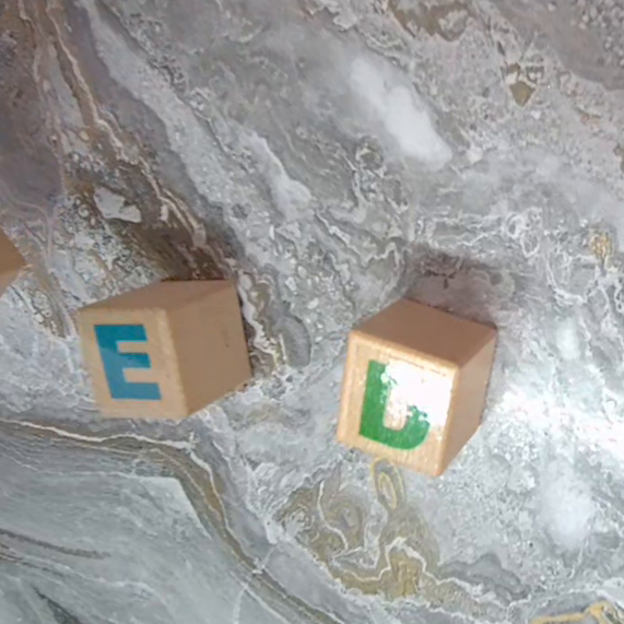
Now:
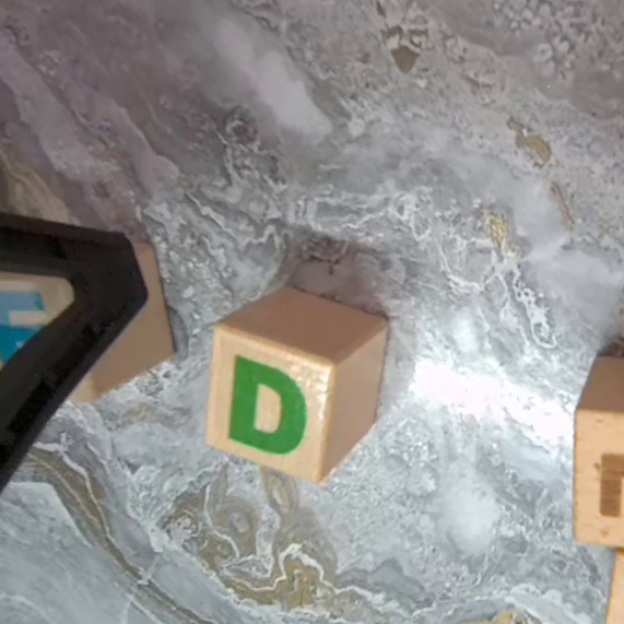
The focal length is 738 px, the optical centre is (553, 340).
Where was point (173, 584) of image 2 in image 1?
[284, 573]
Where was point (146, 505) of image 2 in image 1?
[264, 499]
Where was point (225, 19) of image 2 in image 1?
[359, 59]
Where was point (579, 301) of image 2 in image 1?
out of view
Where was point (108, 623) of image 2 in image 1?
[222, 609]
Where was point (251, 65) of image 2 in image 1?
[381, 99]
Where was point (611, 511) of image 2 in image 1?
out of view
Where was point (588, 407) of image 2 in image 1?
out of view
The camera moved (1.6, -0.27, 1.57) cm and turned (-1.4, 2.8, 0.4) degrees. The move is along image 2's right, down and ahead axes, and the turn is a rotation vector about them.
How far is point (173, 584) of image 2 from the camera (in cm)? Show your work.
Same point in image 1: (284, 573)
Lens distortion: small, but non-square pixels can throw off triangulation
Estimated depth: about 22.5 cm
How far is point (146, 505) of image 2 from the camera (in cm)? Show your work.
Same point in image 1: (264, 499)
Lens distortion: small, but non-square pixels can throw off triangulation
Estimated depth: about 21.8 cm
